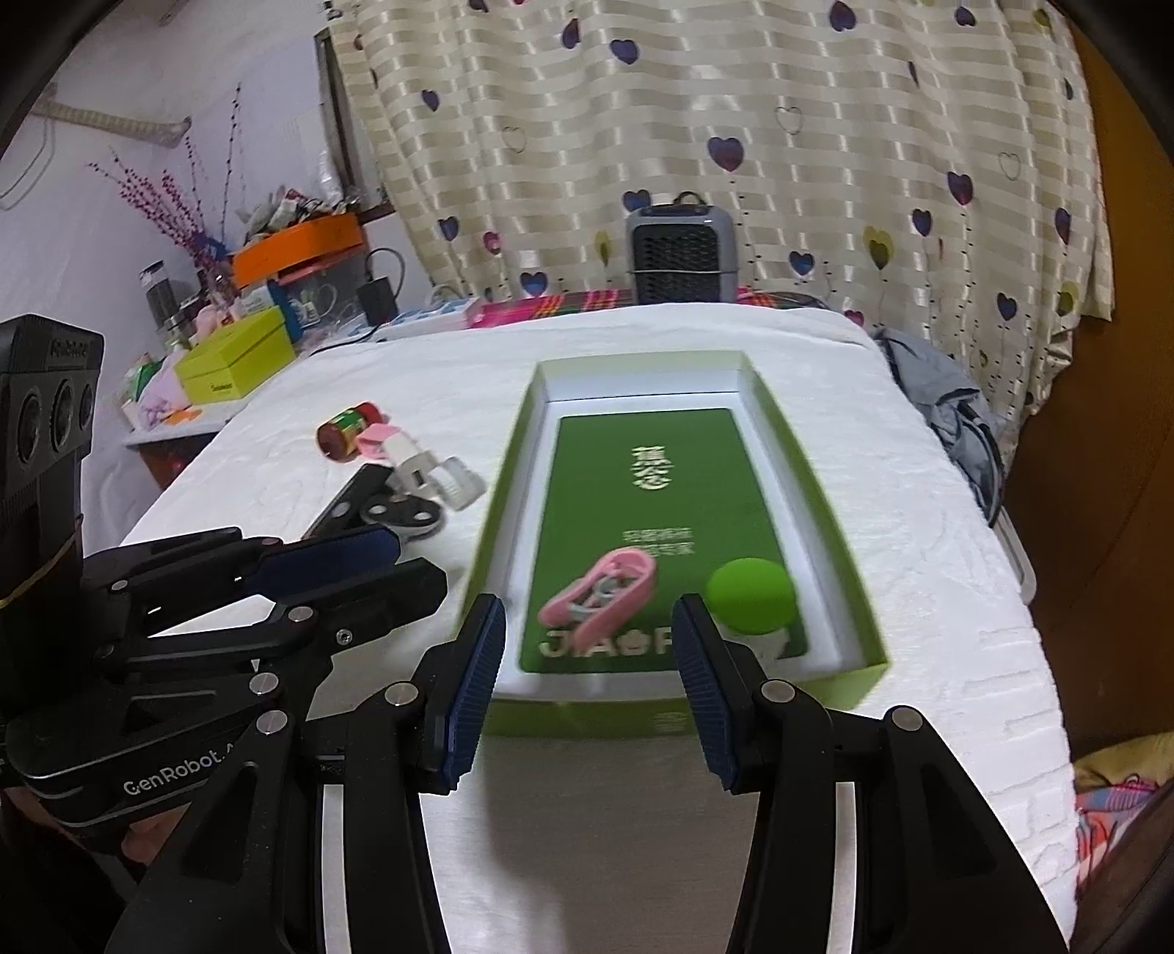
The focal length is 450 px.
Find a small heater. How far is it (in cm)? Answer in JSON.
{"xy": [682, 249], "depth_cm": 39.7}
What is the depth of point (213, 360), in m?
0.543
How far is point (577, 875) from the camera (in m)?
0.106
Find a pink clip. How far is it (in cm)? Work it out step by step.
Pixel: (613, 591)
Opposite edges: (572, 624), (653, 558)
Apparent size = sqrt((653 - 572)**2 + (624 - 558)**2) = 104 px
Physical size ~ 4.2 cm
Distance = focal length * physical size / apparent size = 450 * 4.2 / 104 = 18.2 cm
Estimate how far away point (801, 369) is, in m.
0.323
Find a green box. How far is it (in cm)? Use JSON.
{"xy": [246, 352], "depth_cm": 56.7}
